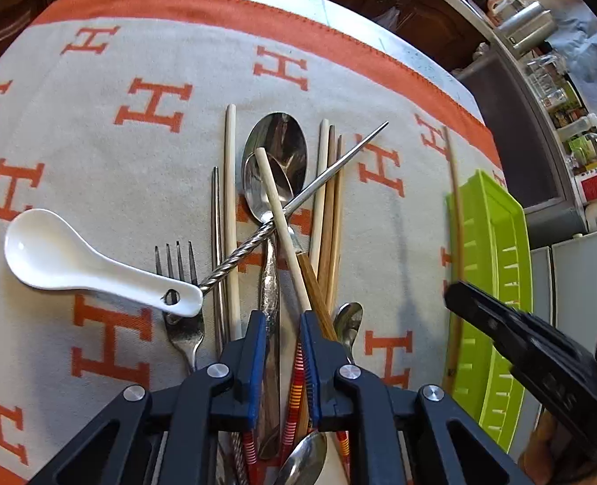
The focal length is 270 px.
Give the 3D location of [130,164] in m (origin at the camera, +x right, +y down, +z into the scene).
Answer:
(-0.096, -0.046, 0.131)

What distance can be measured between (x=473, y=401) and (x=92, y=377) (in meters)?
0.254

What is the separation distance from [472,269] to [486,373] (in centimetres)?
8.7

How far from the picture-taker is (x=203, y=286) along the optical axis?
0.425 ft

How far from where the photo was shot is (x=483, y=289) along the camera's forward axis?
17.9 cm

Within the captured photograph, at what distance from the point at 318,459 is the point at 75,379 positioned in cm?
14.2

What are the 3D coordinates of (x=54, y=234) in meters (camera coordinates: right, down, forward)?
(-0.132, -0.006, 0.104)

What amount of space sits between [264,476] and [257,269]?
0.131 m

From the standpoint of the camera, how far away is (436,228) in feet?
0.725

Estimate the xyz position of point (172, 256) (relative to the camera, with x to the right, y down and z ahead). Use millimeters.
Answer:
(-65, 7, 131)

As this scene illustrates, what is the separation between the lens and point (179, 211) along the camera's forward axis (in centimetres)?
13.8

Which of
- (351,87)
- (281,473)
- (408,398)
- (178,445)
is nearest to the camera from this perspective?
(178,445)

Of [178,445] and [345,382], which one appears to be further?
[345,382]

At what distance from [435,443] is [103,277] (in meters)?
0.144

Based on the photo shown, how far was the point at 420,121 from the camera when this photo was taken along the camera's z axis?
0.255 meters

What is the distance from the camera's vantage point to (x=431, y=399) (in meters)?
0.062

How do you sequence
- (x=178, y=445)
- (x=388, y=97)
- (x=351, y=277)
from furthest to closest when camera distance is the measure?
(x=388, y=97) → (x=351, y=277) → (x=178, y=445)

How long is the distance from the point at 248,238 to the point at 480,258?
0.184m

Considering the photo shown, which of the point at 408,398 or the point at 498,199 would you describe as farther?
the point at 498,199

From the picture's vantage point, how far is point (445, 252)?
22.0 centimetres

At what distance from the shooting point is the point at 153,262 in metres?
0.126

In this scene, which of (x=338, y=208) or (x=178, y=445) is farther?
(x=338, y=208)

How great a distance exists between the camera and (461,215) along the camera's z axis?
0.218 meters
